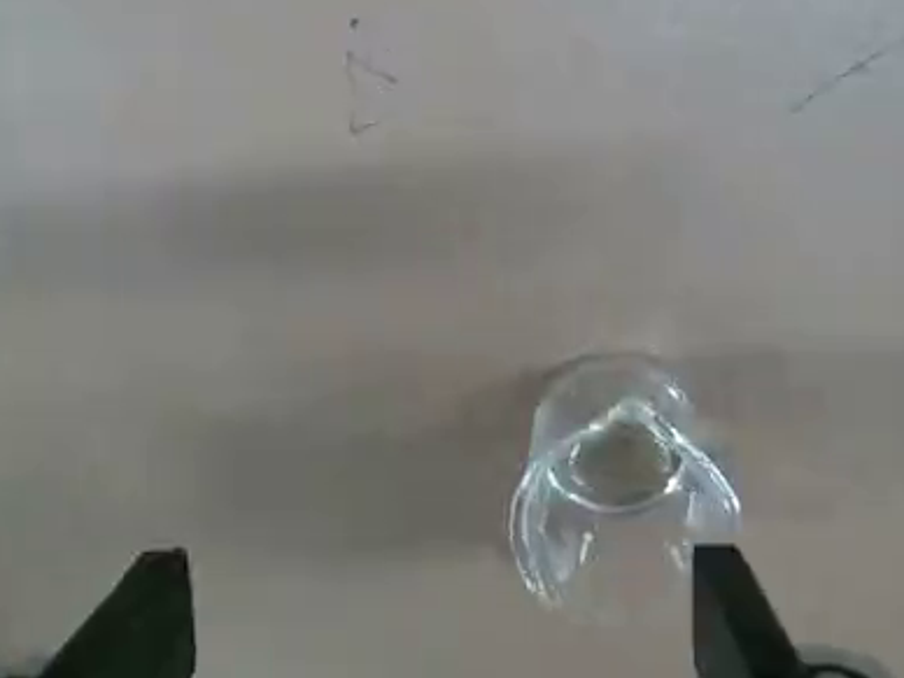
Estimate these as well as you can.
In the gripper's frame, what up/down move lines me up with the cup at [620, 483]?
down by 1.0 inches
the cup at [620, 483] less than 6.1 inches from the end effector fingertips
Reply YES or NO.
YES
